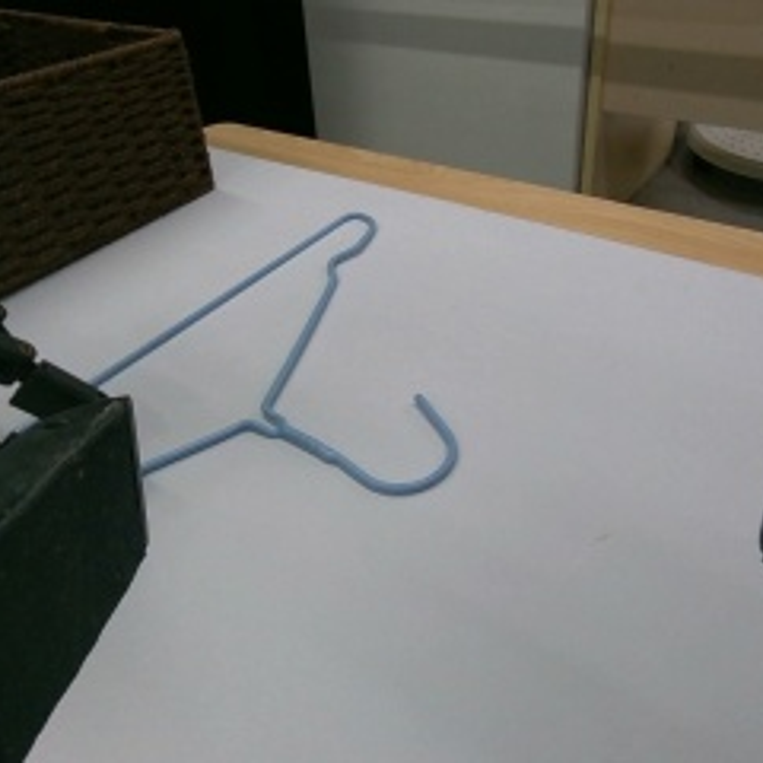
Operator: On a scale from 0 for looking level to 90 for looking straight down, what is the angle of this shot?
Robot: 39°
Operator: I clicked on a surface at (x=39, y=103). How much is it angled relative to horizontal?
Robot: 89°
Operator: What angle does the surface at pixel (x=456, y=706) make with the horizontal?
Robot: 0°
